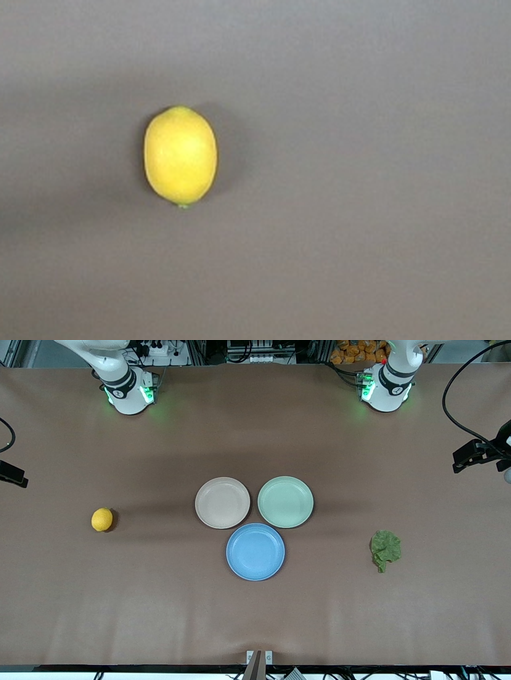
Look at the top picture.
**Question:** Across, is the lemon seen at (180, 156) bigger than 1.1 inches? Yes or no?
**Answer:** yes

